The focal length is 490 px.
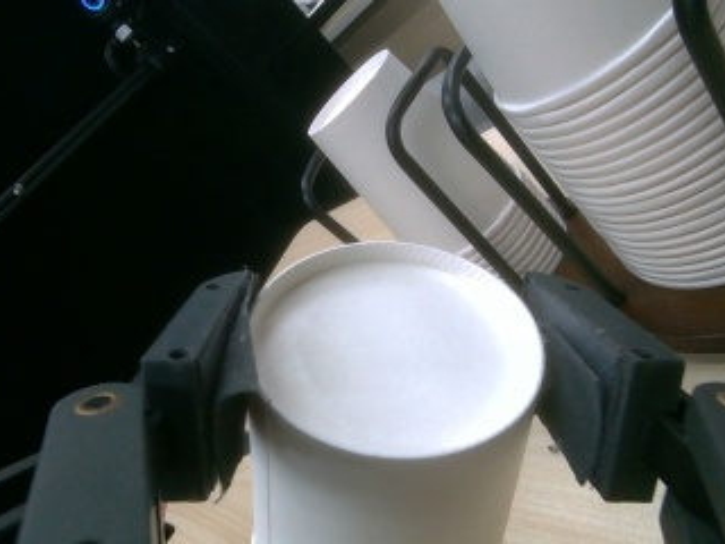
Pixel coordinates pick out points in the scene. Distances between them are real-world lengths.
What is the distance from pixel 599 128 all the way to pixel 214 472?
0.485 ft

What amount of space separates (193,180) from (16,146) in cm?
36.3

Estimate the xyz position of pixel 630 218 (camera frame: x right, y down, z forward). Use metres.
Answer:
(0.096, -0.019, 0.179)

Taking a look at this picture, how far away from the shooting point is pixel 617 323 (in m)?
0.081

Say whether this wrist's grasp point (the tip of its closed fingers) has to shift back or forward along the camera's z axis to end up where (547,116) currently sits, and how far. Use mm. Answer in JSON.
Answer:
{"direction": "forward", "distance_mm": 50}

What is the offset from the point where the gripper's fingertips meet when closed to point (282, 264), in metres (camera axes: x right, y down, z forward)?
(-0.112, -0.017, 0.539)

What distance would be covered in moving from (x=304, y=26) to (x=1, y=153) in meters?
0.753

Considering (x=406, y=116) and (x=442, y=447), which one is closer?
(x=442, y=447)

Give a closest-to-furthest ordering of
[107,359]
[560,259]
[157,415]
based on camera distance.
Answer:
[157,415]
[560,259]
[107,359]

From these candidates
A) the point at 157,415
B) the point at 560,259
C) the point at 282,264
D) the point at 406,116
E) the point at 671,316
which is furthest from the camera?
the point at 282,264

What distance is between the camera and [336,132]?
22.1cm

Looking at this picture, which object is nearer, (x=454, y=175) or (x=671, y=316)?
(x=671, y=316)

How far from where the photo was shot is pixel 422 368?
0.085 meters

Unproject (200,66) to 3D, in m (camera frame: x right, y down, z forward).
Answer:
(-0.386, -0.487, 1.149)

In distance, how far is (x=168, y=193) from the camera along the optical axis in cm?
114.1

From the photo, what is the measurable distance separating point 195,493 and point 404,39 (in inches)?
82.04

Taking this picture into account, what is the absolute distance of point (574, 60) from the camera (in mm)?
146

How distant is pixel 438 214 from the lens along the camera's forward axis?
9.21 inches

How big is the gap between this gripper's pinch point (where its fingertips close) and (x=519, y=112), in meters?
0.096

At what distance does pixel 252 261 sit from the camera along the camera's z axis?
4.148 feet

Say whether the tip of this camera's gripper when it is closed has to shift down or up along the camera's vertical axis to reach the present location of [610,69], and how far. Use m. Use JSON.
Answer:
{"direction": "up", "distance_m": 0.064}

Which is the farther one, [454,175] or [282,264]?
[282,264]

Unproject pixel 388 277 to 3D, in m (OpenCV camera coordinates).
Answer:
(0.005, 0.001, 0.100)

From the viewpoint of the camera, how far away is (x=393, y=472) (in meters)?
0.070

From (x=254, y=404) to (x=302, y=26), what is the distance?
4.371 feet

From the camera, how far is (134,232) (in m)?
1.100
